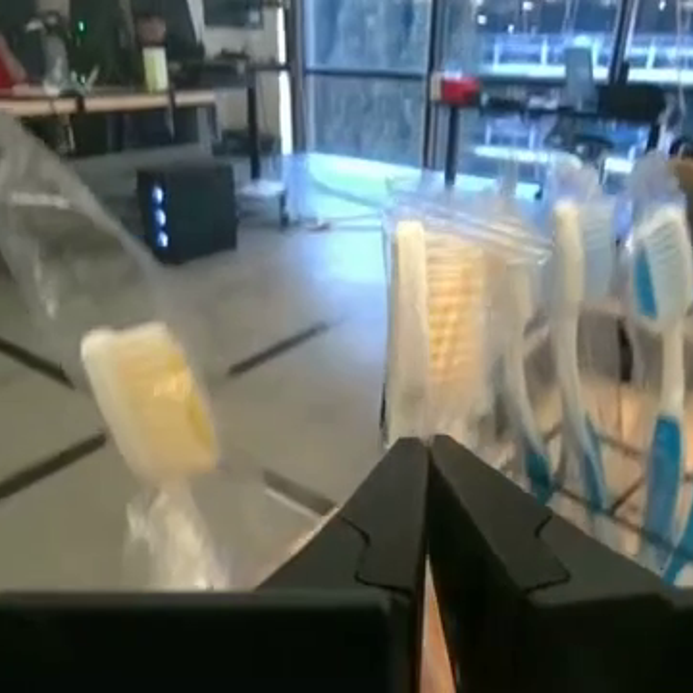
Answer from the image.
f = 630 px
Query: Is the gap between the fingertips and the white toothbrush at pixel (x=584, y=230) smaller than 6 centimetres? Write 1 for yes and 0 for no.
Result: 0
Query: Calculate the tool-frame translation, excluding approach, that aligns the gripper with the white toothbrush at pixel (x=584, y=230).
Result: right by 4.7 centimetres, up by 2.9 centimetres
